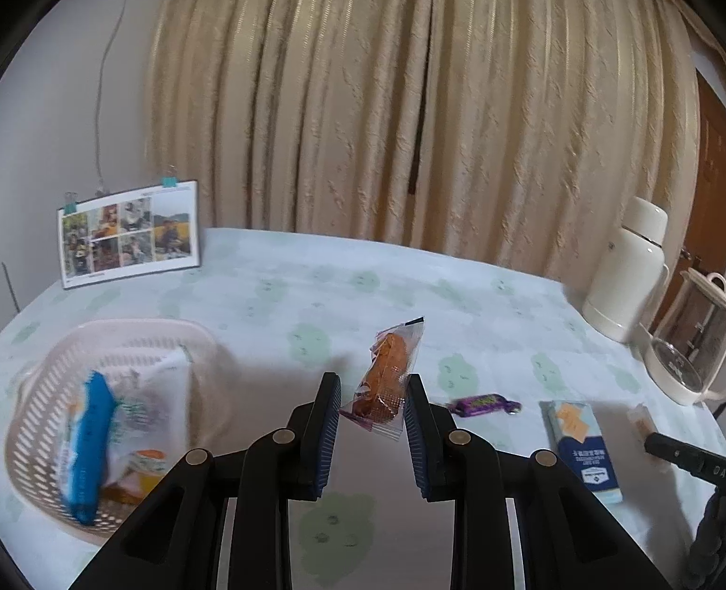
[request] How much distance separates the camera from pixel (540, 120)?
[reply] Relative to the camera, pixel (540, 120) sits at a depth of 27.7 inches.
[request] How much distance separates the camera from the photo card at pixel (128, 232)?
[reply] Relative to the camera, the photo card at pixel (128, 232) sits at a depth of 13.7 inches.
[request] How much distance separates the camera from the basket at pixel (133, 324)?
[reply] Relative to the camera, the basket at pixel (133, 324) sits at a depth of 6.7 inches.
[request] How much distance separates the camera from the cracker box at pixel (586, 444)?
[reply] Relative to the camera, the cracker box at pixel (586, 444) sits at a depth of 6.8 inches.
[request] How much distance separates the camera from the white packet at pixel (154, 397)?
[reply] Relative to the camera, the white packet at pixel (154, 397) sits at a depth of 5.6 inches.
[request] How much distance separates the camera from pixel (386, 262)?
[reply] Relative to the camera, pixel (386, 262) sits at a depth of 18.5 inches.
